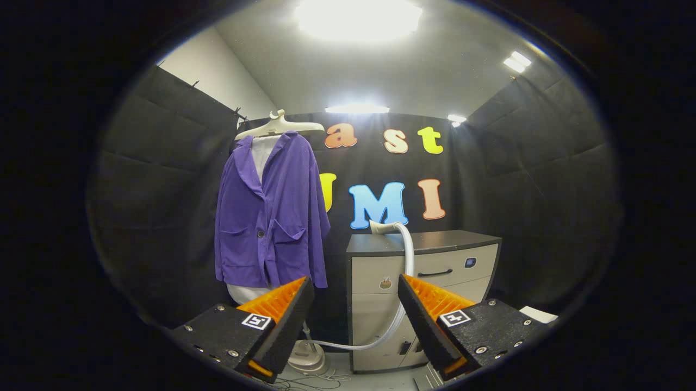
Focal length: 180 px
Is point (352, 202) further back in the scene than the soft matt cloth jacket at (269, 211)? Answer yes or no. yes
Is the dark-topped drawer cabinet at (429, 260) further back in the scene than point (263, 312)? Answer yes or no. yes
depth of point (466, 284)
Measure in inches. approx. 16.4 inches
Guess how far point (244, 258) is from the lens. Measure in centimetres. approx. 44.5 centimetres
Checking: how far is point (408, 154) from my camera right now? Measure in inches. approx. 44.1 inches
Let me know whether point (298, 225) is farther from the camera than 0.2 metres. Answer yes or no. yes
